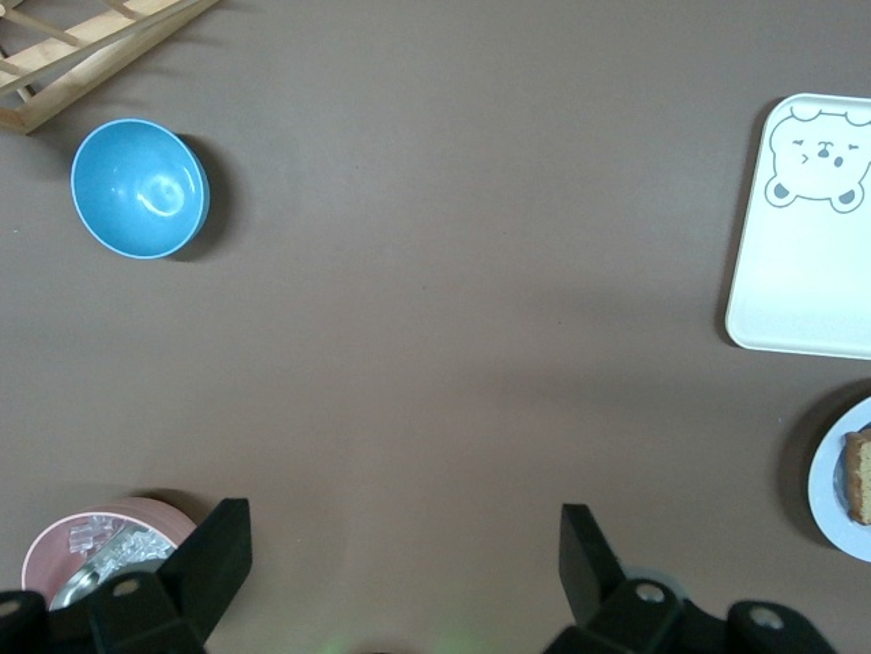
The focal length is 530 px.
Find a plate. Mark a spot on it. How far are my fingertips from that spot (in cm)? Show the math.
Where the fingertips would meet: pixel (406, 532), depth ≈ 16.4 cm
Plate: pixel (803, 269), depth ≈ 57.1 cm
Forward = object depth − fingertip depth = 57.1 − 16.4 = 40.7 cm
Right of the fingertips ≈ 40.8 cm
Down from the fingertips ≈ -13.2 cm
Distance = √(forward² + right² + down²) = √(40.7² + 40.8² + (-13.2)²) = 59.1 cm
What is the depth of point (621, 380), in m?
0.604
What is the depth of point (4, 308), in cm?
60.5
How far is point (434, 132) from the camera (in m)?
0.556
